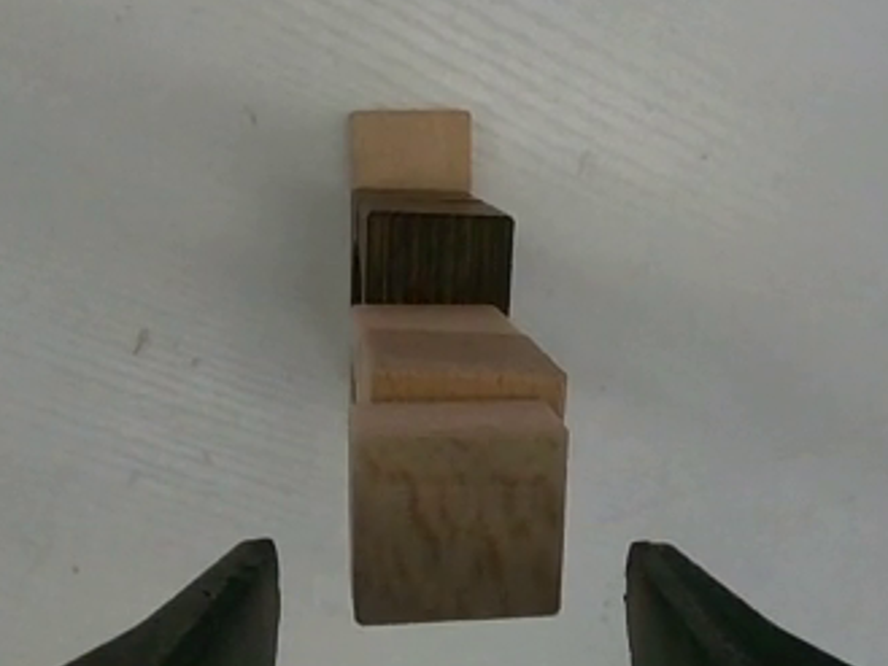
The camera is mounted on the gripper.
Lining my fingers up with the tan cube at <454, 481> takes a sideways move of 0.1 centimeters left.
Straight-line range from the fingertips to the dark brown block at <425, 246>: 7.9 centimeters.
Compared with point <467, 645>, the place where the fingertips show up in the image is higher.
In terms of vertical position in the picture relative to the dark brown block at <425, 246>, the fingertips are further down.
